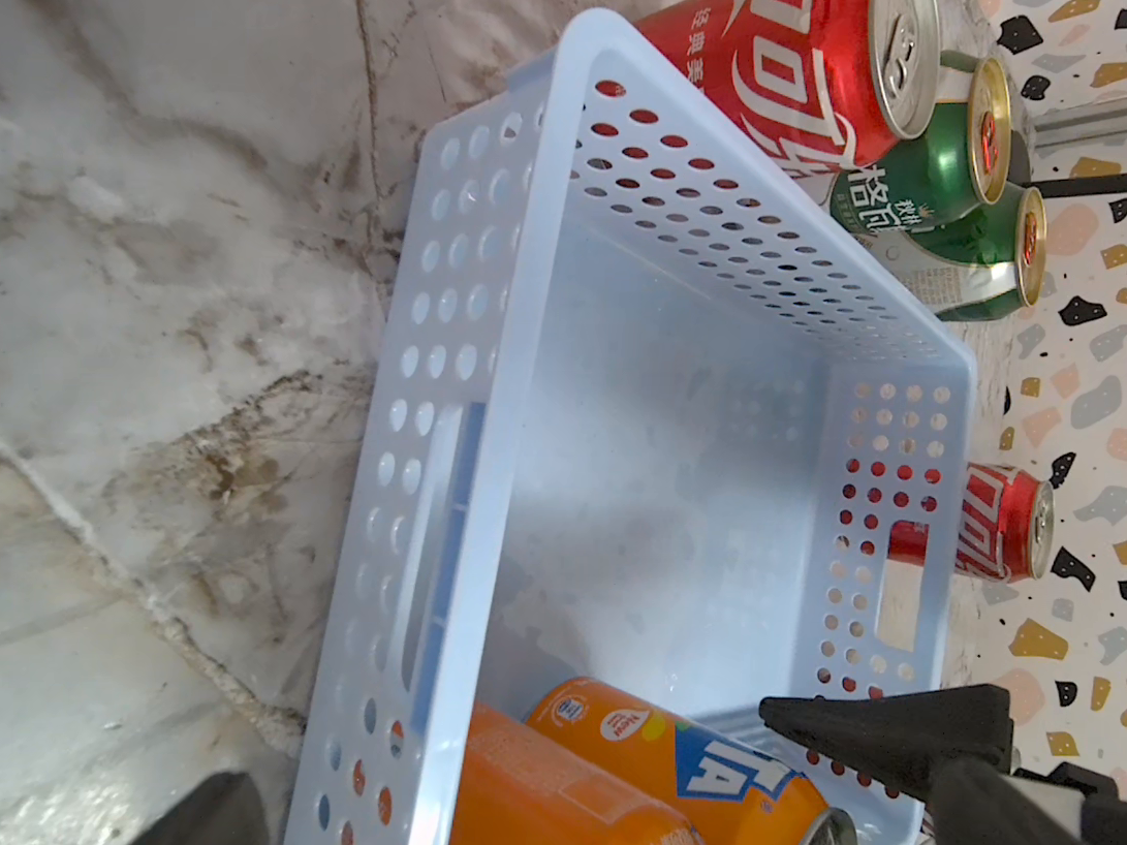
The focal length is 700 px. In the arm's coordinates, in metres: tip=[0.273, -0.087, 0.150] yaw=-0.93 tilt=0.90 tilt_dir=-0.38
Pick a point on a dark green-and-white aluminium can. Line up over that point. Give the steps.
Dark green-and-white aluminium can: at (970, 268)
Spot straight below the gripper: (223, 590)
Gap right in the image ≈ 0.295 m
Gap up in the image ≈ 0.101 m
Image right, in the arm's axes = (cos(yaw), sin(yaw)) = (cos(-0.93), sin(-0.93)) = (0.598, -0.802)
Image up, in the arm's axes = (-sin(yaw), cos(yaw)) = (0.802, 0.598)
Move = gap right * image right + gap up * image up = 0.295 * (0.598, -0.802) + 0.101 * (0.802, 0.598) = (0.257, -0.176) m
New position = tip + move = (0.273, -0.087) + (0.257, -0.176) = (0.530, -0.263) m
Distance to move = sqrt(0.257^2 + (-0.176)^2) = 0.311 m
Lined up to begin with (within 0.02 m)? 0.311 >= 0.02, so no
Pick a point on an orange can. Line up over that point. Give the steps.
Orange can: at (784, 840)
Spot straight below the gripper: (223, 590)
Gap right in the image ≈ 0.108 m
Gap up in the image ≈ -0.068 m
Image right, in the arm's axes = (cos(yaw), sin(yaw)) = (cos(-0.93), sin(-0.93)) = (0.598, -0.802)
Image up, in the arm's axes = (-sin(yaw), cos(yaw)) = (0.802, 0.598)
Move = gap right * image right + gap up * image up = 0.108 * (0.598, -0.802) + (-0.068) * (0.802, 0.598) = (0.010, -0.127) m
New position = tip + move = (0.273, -0.087) + (0.010, -0.127) = (0.283, -0.214) m
Distance to move = sqrt(0.010^2 + (-0.127)^2) = 0.127 m
Lined up to begin with (within 0.02 m)? 0.127 >= 0.02, so no
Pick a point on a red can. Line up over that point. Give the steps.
Red can: at (805, 43)
Spot straight below the gripper: (223, 590)
Gap right in the image ≈ 0.127 m
Gap up in the image ≈ 0.146 m
Image right, in the arm's axes = (cos(yaw), sin(yaw)) = (cos(-0.93), sin(-0.93)) = (0.598, -0.802)
Image up, in the arm's axes = (-sin(yaw), cos(yaw)) = (0.802, 0.598)
Move = gap right * image right + gap up * image up = 0.127 * (0.598, -0.802) + 0.146 * (0.802, 0.598) = (0.193, -0.015) m
New position = tip + move = (0.273, -0.087) + (0.193, -0.015) = (0.466, -0.102) m
Distance to move = sqrt(0.193^2 + (-0.015)^2) = 0.194 m
Lined up to begin with (within 0.02 m)? 0.194 >= 0.02, so no
